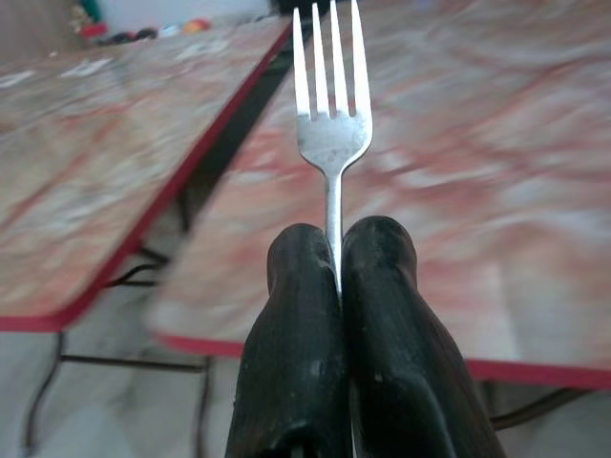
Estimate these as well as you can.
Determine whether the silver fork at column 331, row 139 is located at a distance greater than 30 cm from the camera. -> no
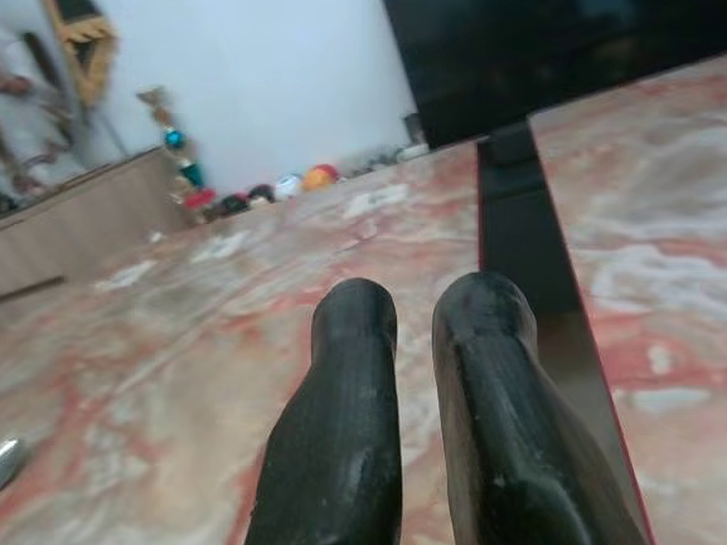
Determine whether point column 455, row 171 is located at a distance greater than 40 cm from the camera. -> yes
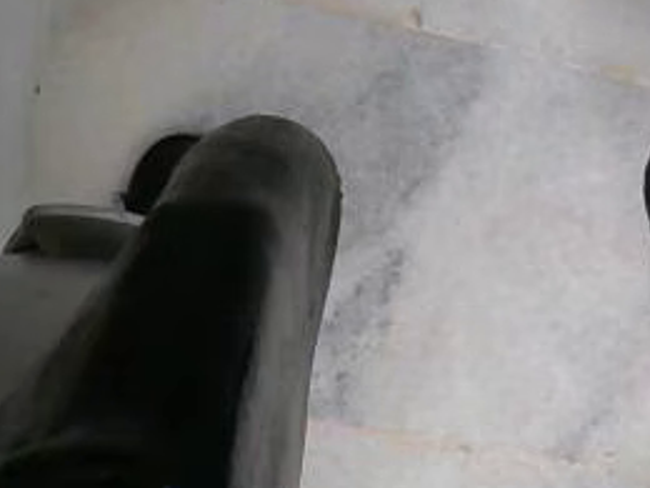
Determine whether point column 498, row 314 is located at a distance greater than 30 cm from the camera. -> yes
